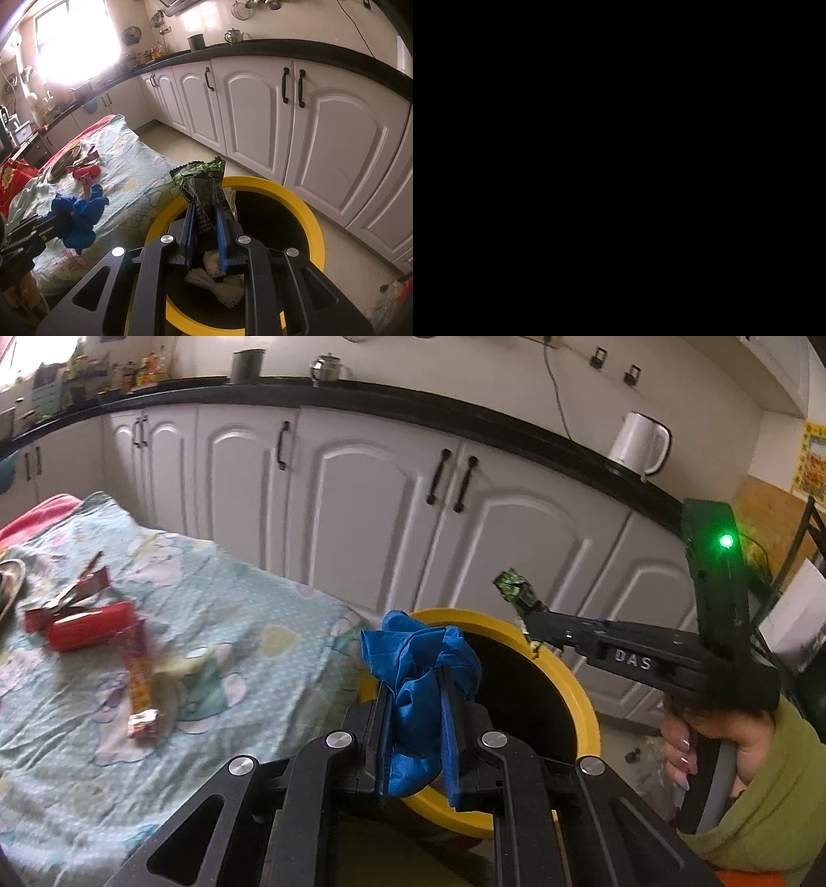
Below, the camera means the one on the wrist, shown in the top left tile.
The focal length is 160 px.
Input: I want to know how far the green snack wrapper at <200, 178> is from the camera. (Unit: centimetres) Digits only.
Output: 13.0
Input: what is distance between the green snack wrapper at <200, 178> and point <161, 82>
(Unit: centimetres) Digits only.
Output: 128.0
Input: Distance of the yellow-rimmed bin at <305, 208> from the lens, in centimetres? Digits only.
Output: 21.6
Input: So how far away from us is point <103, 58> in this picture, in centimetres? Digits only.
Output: 138.5
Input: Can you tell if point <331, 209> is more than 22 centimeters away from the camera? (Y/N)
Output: Y
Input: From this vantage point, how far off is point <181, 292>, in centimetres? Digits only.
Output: 22.1
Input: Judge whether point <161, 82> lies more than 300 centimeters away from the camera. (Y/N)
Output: N
